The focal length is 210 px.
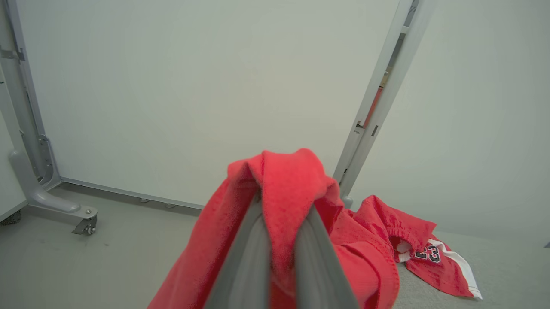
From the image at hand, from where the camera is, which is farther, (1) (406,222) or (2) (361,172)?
(2) (361,172)

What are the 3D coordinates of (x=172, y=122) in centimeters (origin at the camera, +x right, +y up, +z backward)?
(-30.5, 9.5, -62.9)

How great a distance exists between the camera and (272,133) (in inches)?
25.06

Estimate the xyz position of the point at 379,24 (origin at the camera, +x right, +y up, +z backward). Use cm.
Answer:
(25.9, 31.8, -50.4)

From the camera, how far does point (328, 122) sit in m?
0.617

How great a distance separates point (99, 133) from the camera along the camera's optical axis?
650mm

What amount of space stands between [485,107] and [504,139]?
13.9cm

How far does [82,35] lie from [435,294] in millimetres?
939

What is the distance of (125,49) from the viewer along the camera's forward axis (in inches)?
21.35

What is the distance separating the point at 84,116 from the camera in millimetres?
628

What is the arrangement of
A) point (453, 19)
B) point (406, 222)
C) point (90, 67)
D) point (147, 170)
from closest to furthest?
point (406, 222)
point (453, 19)
point (90, 67)
point (147, 170)

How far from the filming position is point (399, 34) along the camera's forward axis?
514 millimetres

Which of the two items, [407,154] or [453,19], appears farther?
[407,154]

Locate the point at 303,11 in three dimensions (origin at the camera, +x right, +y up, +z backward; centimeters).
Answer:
(7.1, 34.2, -49.6)

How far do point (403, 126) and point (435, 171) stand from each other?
0.675 ft

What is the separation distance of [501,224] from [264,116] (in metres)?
0.972

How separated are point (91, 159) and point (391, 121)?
969 millimetres

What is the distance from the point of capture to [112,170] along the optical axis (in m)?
0.709

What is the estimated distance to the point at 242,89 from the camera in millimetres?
584

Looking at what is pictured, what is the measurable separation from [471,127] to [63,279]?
121.0 cm

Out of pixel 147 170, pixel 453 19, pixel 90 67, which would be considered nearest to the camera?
pixel 453 19

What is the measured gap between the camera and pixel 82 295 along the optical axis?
0.502 metres

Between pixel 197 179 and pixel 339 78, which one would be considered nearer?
pixel 339 78
